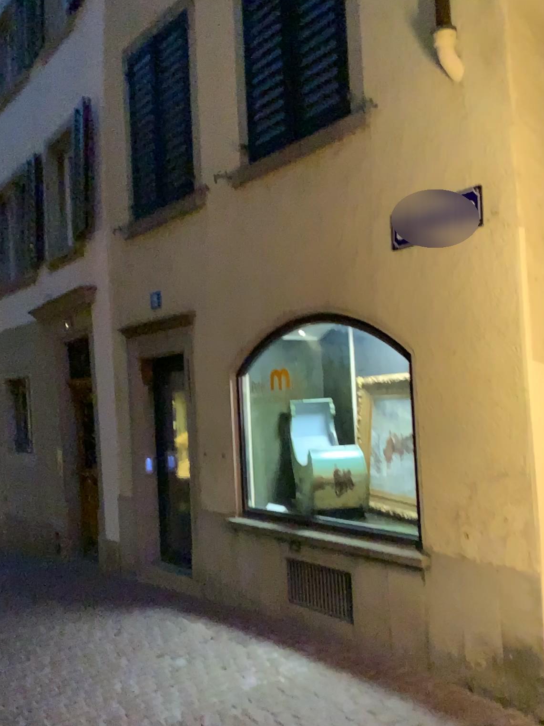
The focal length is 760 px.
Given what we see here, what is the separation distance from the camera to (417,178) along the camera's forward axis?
424cm

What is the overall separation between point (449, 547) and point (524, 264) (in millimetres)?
1540

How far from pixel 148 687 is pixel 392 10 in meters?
4.15

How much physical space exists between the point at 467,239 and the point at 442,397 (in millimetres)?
846

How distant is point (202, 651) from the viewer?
4930mm

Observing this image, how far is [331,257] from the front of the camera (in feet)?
15.9

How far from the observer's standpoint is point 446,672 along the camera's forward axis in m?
4.04

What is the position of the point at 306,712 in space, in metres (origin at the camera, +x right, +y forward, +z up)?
(0.18, 3.84, -1.77)

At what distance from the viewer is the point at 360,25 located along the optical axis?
4643 mm

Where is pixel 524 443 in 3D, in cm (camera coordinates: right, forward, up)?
(122, 368, -39)

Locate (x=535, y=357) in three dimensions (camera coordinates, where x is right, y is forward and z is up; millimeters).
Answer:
(1327, 3830, 26)

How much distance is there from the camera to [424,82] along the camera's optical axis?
4.21 m

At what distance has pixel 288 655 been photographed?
187 inches

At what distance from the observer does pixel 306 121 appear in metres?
5.01

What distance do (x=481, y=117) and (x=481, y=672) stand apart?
281 centimetres

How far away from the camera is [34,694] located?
4425 millimetres

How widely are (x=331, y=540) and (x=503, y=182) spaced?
2412 millimetres
